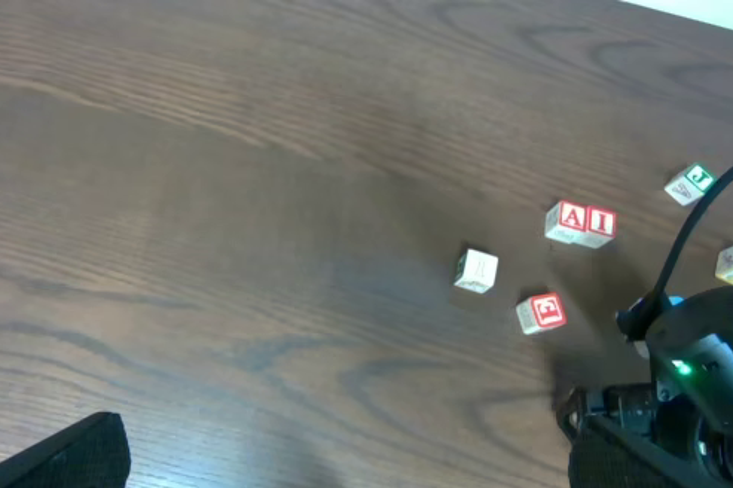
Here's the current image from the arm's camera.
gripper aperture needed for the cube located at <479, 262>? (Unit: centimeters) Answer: 3.5 cm.
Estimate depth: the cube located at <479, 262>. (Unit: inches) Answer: 18.0 in.
